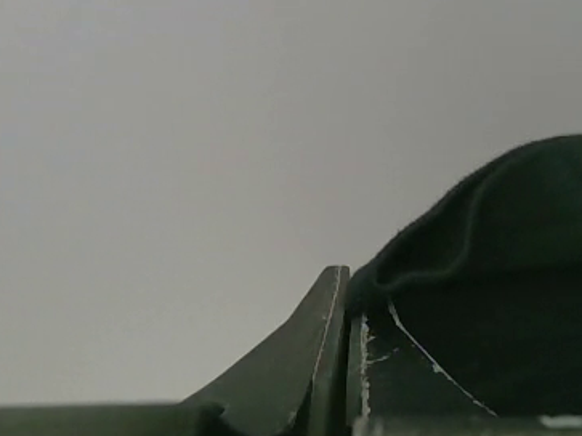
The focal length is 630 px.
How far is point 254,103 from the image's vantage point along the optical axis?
350 mm

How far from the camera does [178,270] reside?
0.399 m

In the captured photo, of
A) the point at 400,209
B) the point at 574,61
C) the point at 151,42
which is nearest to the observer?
the point at 151,42

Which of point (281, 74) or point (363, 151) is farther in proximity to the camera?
point (363, 151)

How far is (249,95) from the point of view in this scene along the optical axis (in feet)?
1.139

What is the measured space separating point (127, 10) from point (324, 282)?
0.234m

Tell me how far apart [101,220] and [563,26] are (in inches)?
11.37

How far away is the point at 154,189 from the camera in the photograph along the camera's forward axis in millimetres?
364

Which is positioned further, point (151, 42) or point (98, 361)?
point (98, 361)

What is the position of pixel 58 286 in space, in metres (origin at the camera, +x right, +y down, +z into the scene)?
(-0.131, 0.038, 0.382)

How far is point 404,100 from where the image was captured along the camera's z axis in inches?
14.51

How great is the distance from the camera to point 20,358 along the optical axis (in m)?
0.402

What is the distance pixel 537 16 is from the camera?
13.47 inches

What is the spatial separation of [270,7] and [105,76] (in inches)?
3.56

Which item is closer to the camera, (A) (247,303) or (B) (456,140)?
(B) (456,140)

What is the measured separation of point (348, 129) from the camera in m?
0.373

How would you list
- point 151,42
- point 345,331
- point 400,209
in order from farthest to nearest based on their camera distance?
point 400,209
point 151,42
point 345,331

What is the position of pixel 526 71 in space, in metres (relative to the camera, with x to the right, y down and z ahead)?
(0.144, -0.090, 0.363)

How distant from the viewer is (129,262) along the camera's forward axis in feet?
1.268

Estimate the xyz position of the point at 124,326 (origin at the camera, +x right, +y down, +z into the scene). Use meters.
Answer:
(-0.101, 0.066, 0.411)

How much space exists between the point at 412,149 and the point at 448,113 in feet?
0.106

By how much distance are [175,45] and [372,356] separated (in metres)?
0.267

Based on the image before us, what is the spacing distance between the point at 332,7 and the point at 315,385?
0.928 ft
